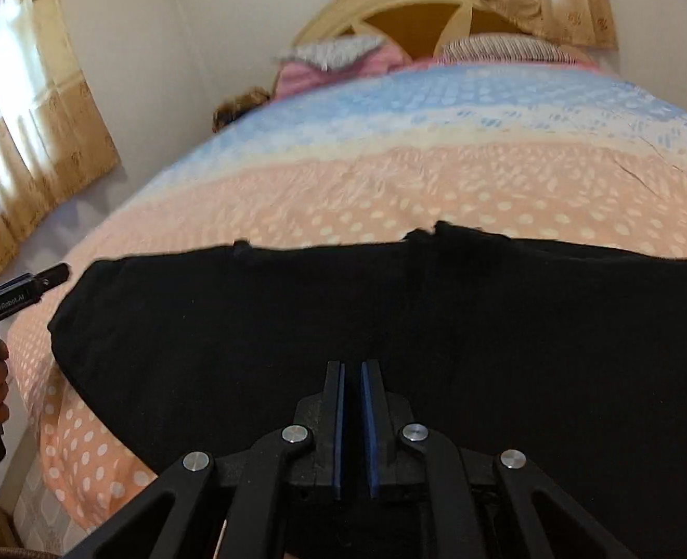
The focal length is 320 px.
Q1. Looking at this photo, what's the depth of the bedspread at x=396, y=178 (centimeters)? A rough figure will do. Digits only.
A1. 26

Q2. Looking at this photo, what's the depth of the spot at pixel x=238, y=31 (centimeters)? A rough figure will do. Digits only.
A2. 152

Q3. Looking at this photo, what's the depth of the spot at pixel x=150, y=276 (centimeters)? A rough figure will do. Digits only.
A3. 26

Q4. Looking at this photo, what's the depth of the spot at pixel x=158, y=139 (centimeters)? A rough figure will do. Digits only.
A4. 154

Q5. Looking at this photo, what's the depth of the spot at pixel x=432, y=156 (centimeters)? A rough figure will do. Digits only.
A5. 29

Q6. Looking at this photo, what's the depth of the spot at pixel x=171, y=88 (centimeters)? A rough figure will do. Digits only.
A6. 155

